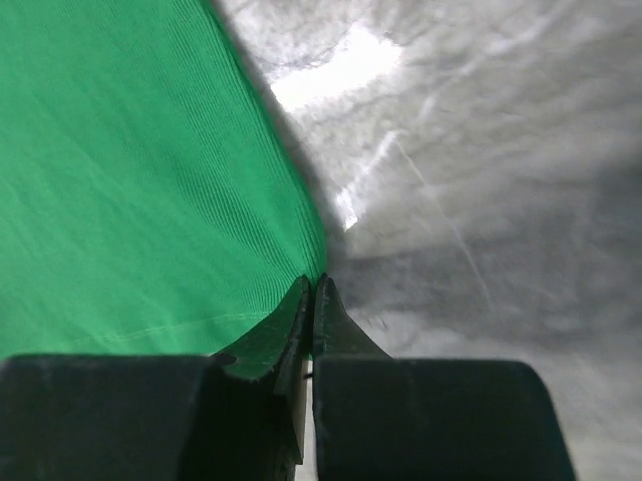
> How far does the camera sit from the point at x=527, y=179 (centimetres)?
Depth: 11.4 centimetres.
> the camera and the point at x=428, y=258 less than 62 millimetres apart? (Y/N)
N
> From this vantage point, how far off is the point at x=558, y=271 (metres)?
I'd estimate 0.120 metres.
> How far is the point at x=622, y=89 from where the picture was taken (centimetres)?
Somewhere near 9.8 centimetres.
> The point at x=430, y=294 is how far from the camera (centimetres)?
I'd say 13.9 centimetres.
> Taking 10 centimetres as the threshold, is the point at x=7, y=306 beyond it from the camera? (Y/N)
Y
